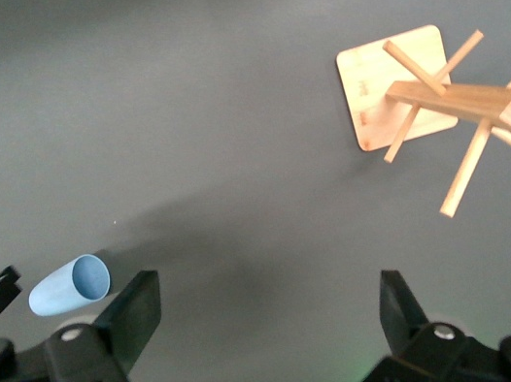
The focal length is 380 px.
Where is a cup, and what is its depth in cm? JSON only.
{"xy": [81, 282], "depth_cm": 62.1}
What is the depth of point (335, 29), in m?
0.572
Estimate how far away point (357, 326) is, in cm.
67.1
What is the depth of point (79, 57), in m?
0.582
